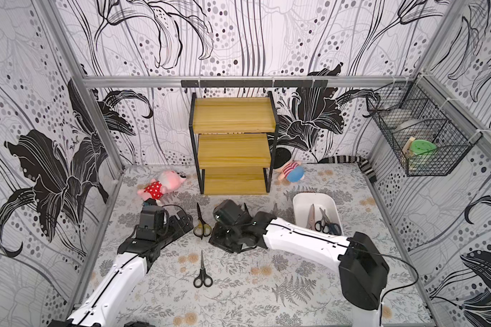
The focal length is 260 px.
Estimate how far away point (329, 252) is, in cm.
50.4
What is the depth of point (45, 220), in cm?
79.1
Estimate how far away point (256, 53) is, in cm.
88.5
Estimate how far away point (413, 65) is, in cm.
92.1
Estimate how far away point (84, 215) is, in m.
1.00
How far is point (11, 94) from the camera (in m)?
0.65
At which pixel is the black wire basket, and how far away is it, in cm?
(423, 129), 80.2 cm
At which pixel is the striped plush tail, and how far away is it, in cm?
(364, 163), 123.4 cm
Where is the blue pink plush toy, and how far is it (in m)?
(293, 172), 1.138 m
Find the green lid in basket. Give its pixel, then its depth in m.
(418, 147), 0.810 m
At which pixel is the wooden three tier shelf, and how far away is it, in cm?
(233, 137), 113.4 cm
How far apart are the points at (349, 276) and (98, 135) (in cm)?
106.2
